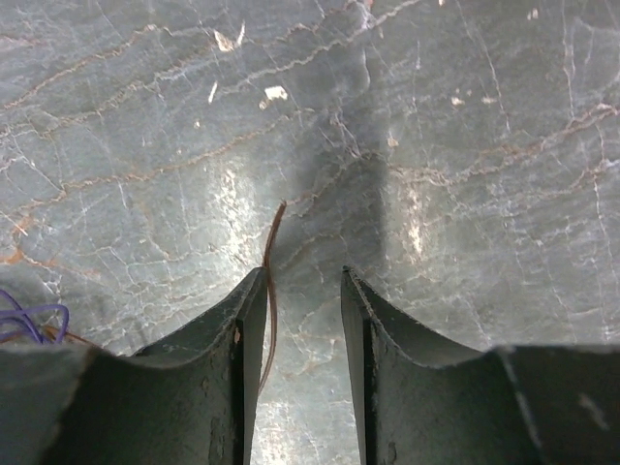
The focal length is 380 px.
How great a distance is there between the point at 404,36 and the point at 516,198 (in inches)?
2.78

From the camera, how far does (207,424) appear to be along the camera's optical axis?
0.063 metres

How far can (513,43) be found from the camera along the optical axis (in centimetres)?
12.6

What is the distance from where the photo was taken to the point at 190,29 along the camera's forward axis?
0.133 m

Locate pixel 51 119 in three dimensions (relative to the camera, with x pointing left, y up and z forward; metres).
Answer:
(0.100, 0.044, 0.146)

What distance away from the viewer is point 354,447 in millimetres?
174

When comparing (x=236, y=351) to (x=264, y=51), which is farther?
(x=264, y=51)

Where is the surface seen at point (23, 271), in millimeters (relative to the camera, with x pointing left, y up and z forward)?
(126, -17, 165)

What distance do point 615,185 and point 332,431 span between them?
0.152 meters

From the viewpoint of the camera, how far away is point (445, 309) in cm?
15.2

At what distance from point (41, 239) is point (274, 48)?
0.126m

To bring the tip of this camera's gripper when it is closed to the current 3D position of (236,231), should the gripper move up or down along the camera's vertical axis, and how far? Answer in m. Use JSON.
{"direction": "up", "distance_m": 0.019}

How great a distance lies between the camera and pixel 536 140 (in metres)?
0.133

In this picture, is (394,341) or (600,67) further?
(600,67)

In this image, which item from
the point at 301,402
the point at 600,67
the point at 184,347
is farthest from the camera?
the point at 301,402

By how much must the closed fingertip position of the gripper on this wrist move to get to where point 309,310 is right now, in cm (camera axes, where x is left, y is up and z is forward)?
(-0.3, -1.4, 0.8)

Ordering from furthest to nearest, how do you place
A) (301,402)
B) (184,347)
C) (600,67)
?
(301,402) > (600,67) > (184,347)

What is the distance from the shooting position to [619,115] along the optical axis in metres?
0.128

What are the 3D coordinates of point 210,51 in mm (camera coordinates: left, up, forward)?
(35, 65, 135)

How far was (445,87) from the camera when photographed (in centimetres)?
13.1

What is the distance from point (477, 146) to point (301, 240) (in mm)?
73

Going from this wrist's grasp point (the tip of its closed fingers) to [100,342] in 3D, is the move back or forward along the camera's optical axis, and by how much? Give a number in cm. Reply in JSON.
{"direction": "forward", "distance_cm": 2.2}

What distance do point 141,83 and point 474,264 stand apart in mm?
144

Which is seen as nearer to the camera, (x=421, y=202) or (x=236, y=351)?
(x=236, y=351)

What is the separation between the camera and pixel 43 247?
16.1 cm

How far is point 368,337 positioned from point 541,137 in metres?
0.100

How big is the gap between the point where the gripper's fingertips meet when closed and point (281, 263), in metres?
0.011
